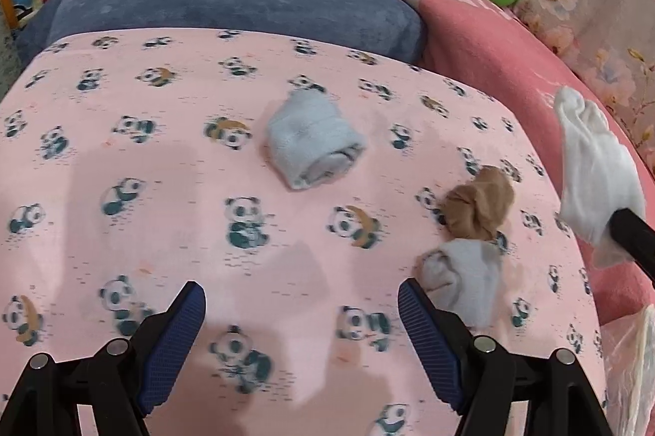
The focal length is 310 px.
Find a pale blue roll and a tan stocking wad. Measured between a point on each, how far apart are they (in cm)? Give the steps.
Pale blue roll: at (313, 147), depth ≈ 18.7 cm
Tan stocking wad: at (478, 202), depth ≈ 20.2 cm
Offset across the image ≈ 12.8 cm
Depth offset = 20.2 - 18.7 = 1.5 cm
Straight-line distance = √(offset across the image² + depth offset²) = √(12.8² + 1.5²) = 12.9 cm
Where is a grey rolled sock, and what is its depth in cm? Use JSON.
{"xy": [463, 275], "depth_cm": 16.5}
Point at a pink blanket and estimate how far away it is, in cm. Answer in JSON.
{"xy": [486, 40], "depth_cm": 44.0}
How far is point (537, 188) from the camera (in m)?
0.293
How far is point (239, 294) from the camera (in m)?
0.162
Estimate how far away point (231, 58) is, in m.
0.274
